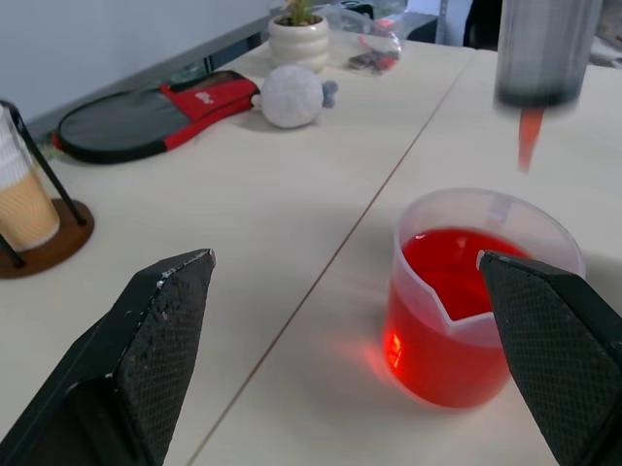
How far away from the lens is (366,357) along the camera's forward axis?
10.24 inches

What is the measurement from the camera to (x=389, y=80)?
0.588 metres

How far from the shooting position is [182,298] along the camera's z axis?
0.261 ft

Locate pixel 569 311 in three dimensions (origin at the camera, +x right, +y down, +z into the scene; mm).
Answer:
(46, 13, 67)

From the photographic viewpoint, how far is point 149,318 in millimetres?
66

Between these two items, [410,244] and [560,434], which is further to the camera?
[410,244]

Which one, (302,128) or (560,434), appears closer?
(560,434)

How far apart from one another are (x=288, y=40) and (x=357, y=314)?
45.2 cm

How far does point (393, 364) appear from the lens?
0.804 ft

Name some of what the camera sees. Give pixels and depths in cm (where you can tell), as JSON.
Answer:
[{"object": "potted plant", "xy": [298, 38], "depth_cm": 56.1}, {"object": "grey plush ball", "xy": [291, 96], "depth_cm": 45.2}, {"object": "black-and-red case", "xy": [146, 112]}]

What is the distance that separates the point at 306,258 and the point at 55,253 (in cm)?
21.6

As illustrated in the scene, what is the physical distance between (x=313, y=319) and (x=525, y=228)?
152 mm

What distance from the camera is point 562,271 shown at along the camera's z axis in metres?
0.077

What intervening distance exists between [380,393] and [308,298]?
0.287ft

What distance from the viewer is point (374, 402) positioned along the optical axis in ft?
0.782

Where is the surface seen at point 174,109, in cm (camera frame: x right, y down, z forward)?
(-17.7, -16.8, 49.8)

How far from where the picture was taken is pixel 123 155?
1.416 feet

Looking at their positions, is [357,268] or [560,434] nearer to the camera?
[560,434]
